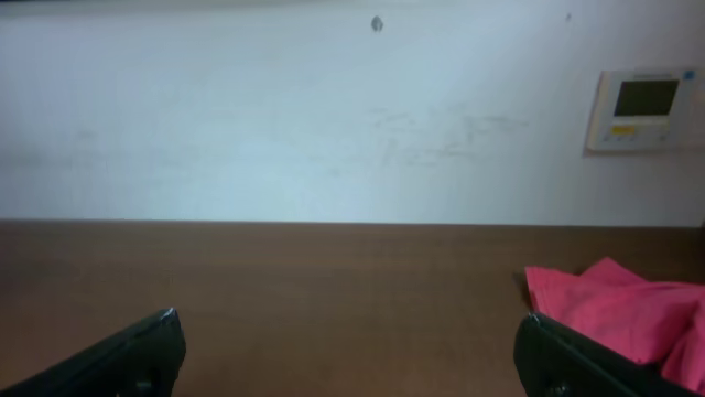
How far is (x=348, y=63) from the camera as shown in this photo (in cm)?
57.0

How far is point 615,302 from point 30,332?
66.8 centimetres

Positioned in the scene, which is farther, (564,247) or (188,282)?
(564,247)

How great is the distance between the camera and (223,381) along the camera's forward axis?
13.92 inches

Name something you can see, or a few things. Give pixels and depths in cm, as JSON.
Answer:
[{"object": "small thermostat panel", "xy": [644, 109], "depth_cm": 54.3}, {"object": "red garment", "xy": [630, 312], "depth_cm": 35.7}]

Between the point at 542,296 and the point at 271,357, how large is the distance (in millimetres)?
327

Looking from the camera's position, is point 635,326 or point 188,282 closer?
point 635,326

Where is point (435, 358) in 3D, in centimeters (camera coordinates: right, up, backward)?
(9.0, -16.9, -37.3)

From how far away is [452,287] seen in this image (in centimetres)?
48.4

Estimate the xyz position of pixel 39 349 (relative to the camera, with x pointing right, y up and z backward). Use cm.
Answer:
(-35.0, -17.1, -40.0)

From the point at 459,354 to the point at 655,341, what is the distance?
17.8 centimetres

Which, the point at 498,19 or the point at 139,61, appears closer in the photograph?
the point at 498,19

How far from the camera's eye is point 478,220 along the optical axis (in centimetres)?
65.4

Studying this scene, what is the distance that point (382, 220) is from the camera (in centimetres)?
67.1

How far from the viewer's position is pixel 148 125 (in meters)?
0.636

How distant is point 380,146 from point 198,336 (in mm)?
396

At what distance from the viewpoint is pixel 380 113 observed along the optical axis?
1.958 feet

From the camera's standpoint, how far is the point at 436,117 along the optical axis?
1.939 feet
